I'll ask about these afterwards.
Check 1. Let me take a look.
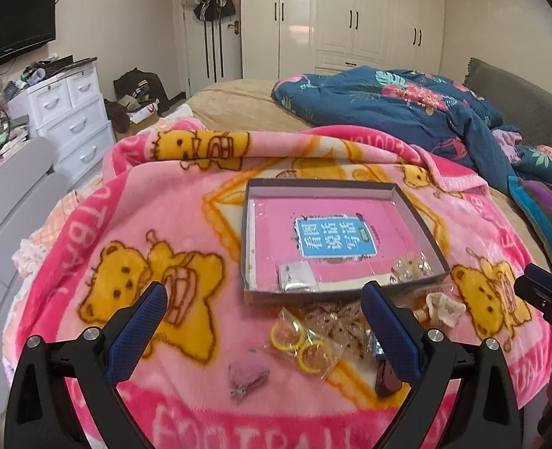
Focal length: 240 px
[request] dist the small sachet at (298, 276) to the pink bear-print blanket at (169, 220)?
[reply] The small sachet at (298, 276) and the pink bear-print blanket at (169, 220) are 23.3 cm apart.
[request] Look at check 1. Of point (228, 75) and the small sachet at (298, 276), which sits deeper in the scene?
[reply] As for point (228, 75) and the small sachet at (298, 276), the farther away is point (228, 75).
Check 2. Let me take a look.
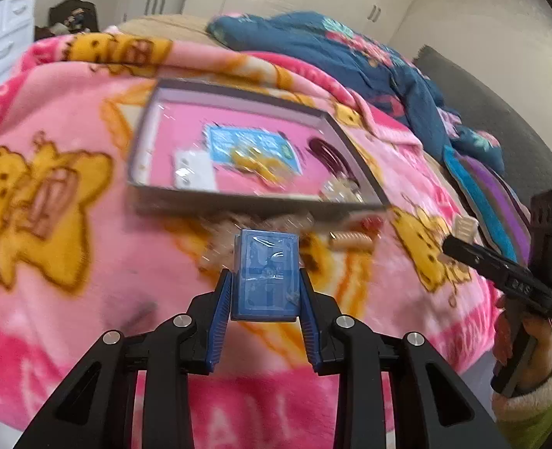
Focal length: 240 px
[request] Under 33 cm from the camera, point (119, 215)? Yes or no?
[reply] Yes
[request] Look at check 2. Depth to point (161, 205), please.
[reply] The camera is separated from point (161, 205) by 18.3 cm.
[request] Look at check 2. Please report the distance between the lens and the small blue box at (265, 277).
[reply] Along the camera's viewing axis, the small blue box at (265, 277) is 10.2 cm out.
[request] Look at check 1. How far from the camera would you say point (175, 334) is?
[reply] Measured from the camera, point (175, 334) is 23.4 cm away.
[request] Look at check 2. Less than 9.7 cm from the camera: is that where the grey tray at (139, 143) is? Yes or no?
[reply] No
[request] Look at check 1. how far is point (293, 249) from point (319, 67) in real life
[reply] A string stretched from point (319, 67) to point (293, 249) would measure 257.0 cm.
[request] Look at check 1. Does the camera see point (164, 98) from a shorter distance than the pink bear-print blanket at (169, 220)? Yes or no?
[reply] No
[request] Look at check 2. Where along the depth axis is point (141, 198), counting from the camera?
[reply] Relative to the camera, point (141, 198) sits at a depth of 17.0 cm.
